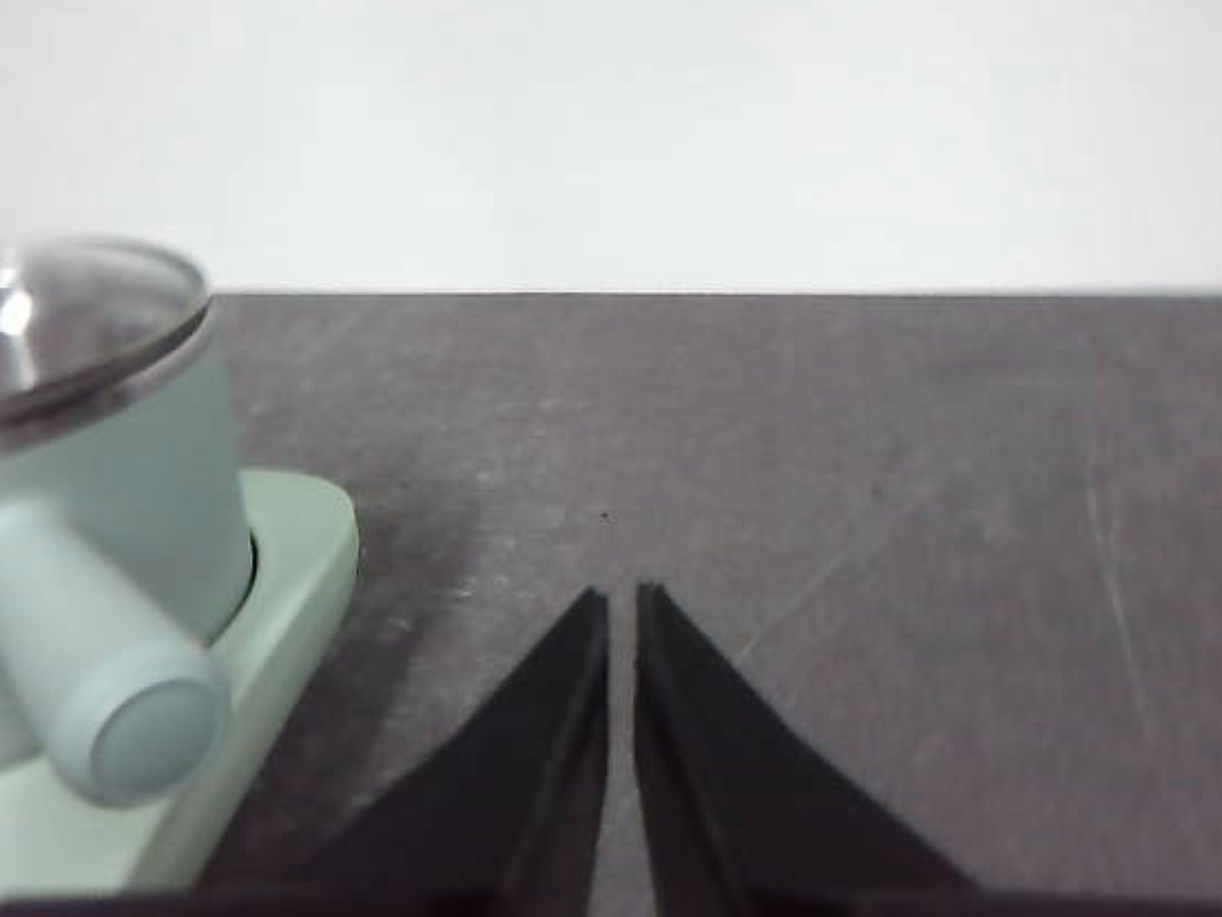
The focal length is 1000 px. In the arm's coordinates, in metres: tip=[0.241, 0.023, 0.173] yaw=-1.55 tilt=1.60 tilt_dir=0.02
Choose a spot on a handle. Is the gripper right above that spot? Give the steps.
Handle: at (125, 701)
Where the gripper would land: below the picture
Offset right in the picture ≈ -0.092 m
Offset up in the picture ≈ 0.042 m
Picture right, in the arm's axes = (cos(yaw), sin(yaw)) = (cos(-1.55), sin(-1.55)) = (0.021, -1.000)
Picture up, in the arm's axes = (-sin(yaw), cos(yaw)) = (1.000, 0.021)
Move = offset right × picture right + offset up × picture up = -0.092 × (0.021, -1.000) + 0.042 × (1.000, 0.021) = (0.040, 0.093) m
Target = tip + move = (0.241, 0.023) + (0.040, 0.093) = (0.281, 0.116) m
Distance to move = √(0.040² + 0.093²) = 0.101 m
Lined up (within 0.02 m)? 0.101 ≥ 0.02, so no
